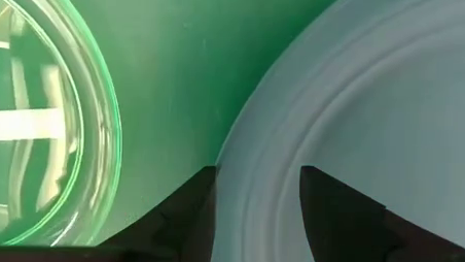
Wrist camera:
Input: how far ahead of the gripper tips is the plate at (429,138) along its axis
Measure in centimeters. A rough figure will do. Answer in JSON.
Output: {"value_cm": 3}
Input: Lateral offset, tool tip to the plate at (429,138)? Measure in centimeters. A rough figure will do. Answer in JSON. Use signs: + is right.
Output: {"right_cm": 8}
